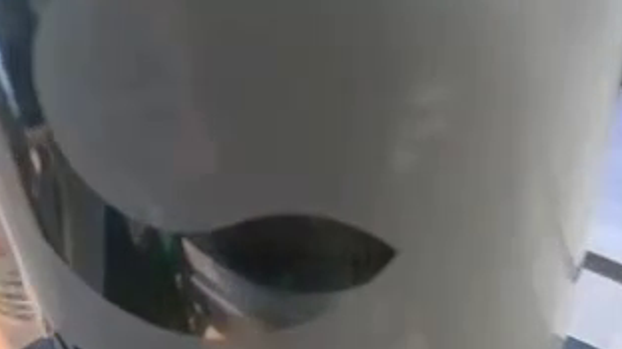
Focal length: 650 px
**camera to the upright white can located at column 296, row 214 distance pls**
5 centimetres

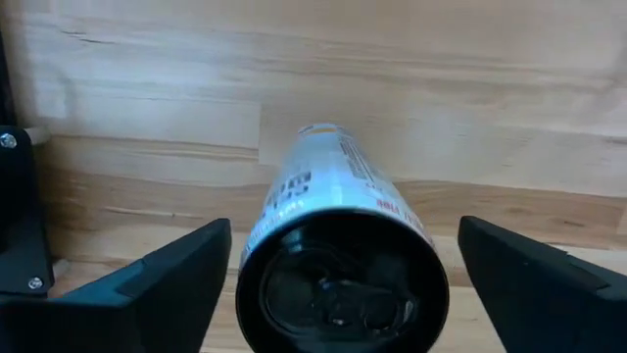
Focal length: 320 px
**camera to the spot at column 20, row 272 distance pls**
23 centimetres

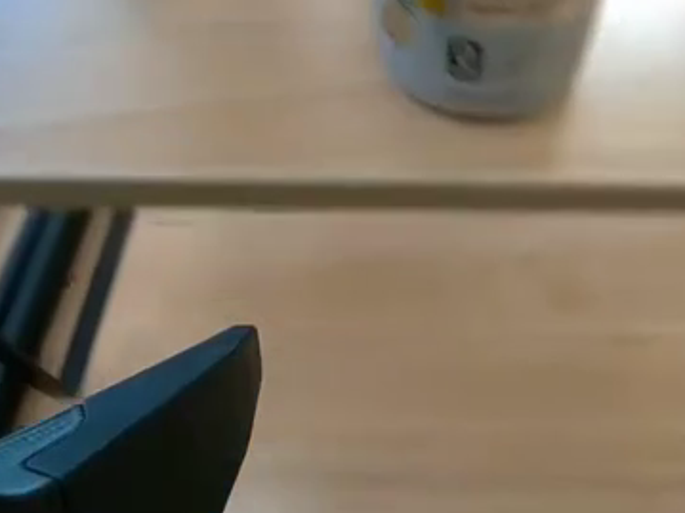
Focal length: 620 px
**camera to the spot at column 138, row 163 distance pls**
16 centimetres

